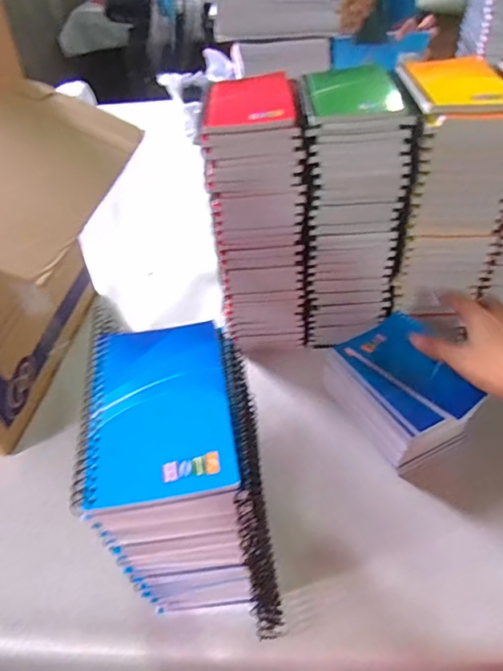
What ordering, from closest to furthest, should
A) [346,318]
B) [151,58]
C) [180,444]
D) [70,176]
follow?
[180,444]
[70,176]
[346,318]
[151,58]

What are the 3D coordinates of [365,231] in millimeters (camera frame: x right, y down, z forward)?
(116, -106, 507)

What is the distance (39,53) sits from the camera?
2025 mm

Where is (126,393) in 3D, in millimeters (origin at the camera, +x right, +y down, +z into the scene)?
(-78, 36, 309)

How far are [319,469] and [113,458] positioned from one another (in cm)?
26.8

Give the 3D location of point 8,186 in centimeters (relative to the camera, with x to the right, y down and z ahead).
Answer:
(-20.8, -12.8, 42.6)

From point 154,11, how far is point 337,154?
1427 mm

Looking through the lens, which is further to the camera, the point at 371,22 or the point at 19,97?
the point at 371,22

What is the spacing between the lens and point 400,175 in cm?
46.3

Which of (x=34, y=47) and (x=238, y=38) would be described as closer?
(x=238, y=38)

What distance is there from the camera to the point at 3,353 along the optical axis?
51.1 centimetres

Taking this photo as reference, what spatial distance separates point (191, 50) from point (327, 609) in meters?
1.598

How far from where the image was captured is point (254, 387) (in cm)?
58.1

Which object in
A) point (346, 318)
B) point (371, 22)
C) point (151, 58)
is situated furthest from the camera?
point (151, 58)

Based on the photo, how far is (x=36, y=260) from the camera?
0.376 m

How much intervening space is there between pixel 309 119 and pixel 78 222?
0.726ft

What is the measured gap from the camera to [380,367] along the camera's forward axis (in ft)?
1.627

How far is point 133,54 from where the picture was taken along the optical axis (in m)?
1.619

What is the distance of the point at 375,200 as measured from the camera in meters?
0.484

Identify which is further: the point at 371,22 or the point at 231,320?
the point at 371,22

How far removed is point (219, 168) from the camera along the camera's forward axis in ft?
1.506

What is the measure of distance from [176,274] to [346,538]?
17.52 inches

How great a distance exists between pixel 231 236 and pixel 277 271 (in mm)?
63
